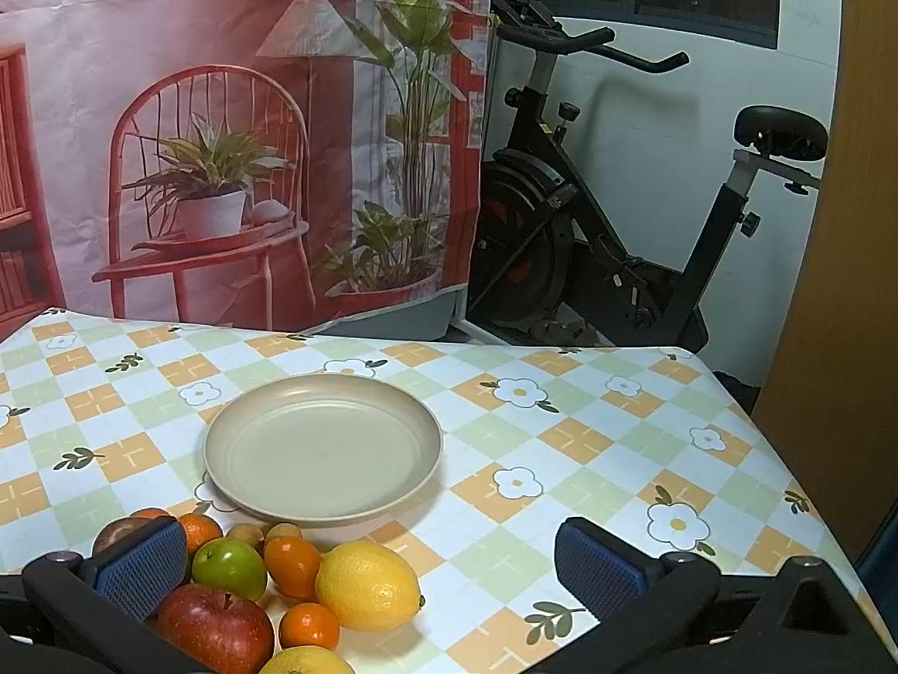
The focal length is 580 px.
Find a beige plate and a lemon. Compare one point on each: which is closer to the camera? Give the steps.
Beige plate: at (326, 447), depth ~ 49.2 cm
Lemon: at (364, 579), depth ~ 32.1 cm
Depths: 32.1 < 49.2
Closer to the camera: lemon
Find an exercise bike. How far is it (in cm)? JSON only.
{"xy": [532, 265], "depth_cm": 146.3}
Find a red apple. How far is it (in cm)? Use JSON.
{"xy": [218, 628], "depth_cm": 27.9}
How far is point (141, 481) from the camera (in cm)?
45.3
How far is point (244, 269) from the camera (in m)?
1.138
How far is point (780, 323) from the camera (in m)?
1.189
